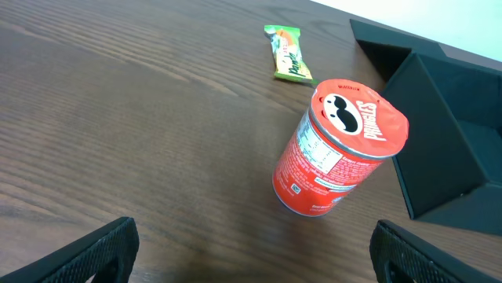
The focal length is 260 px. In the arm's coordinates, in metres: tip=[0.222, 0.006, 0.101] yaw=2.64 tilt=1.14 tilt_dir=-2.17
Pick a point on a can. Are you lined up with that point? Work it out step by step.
Can: pixel (340, 147)
Spot straight below the gripper: below the picture
Offset right in the picture ~ 0.061 m
Offset up in the picture ~ 0.064 m
Picture right, in the arm's axes = (cos(yaw), sin(yaw)) = (cos(2.64), sin(2.64)) = (-0.877, 0.481)
Picture up, in the arm's axes = (-sin(yaw), cos(yaw)) = (-0.481, -0.877)
Move = offset right * picture right + offset up * picture up = 0.061 * (-0.877, 0.481) + 0.064 * (-0.481, -0.877) = (-0.084, -0.027) m
New position = tip + move = (0.222, 0.006) + (-0.084, -0.027) = (0.138, -0.021) m
Length of the move = sqrt((-0.084)**2 + (-0.027)**2) = 0.088 m
Lined up (within 0.02 m)? 0.088 >= 0.02, so no
